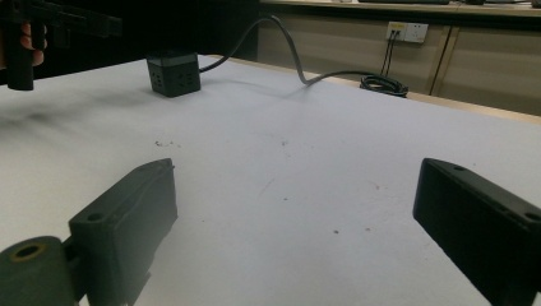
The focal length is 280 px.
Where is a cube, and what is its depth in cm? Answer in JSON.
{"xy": [172, 73], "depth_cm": 39.0}
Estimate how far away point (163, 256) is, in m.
0.168
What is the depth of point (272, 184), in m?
0.230
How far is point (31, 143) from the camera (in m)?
0.285
